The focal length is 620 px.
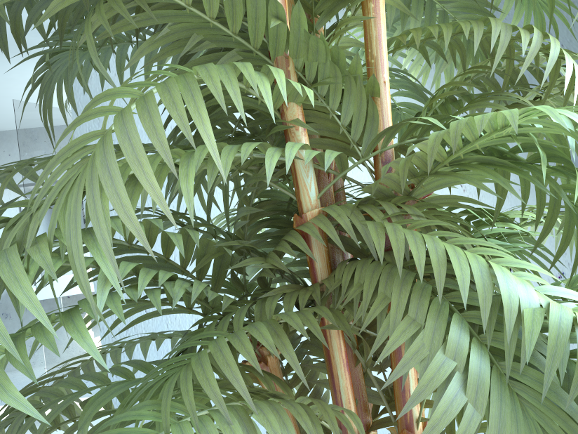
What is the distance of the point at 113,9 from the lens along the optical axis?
1.92 ft

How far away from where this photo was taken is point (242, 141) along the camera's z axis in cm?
81

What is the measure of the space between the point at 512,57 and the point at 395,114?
0.85 feet

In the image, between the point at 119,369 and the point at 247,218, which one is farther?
the point at 247,218

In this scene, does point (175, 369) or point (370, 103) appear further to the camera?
point (370, 103)

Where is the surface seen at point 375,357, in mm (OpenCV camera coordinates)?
(103, 167, 744)

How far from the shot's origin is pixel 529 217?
783 mm

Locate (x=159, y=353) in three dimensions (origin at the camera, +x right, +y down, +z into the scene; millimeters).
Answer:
(-345, 363, 1670)

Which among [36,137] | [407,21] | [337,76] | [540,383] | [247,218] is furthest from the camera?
[36,137]

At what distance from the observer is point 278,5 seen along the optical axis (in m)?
0.56

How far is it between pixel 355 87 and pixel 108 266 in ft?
1.00

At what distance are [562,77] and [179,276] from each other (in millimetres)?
1173

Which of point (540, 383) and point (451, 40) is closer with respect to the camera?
point (540, 383)

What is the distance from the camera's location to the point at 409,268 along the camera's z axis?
579 millimetres

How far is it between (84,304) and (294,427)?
0.33 meters

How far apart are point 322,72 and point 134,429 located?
1.25ft

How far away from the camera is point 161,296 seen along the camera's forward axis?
1681 millimetres

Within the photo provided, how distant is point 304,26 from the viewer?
59 cm

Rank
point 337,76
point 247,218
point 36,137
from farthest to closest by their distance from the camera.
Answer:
1. point 36,137
2. point 247,218
3. point 337,76

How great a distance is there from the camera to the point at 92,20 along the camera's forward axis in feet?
1.90

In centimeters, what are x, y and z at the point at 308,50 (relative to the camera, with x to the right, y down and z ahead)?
(2, -17, 62)

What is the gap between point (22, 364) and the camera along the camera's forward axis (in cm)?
42

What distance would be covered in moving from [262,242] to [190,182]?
0.27 metres
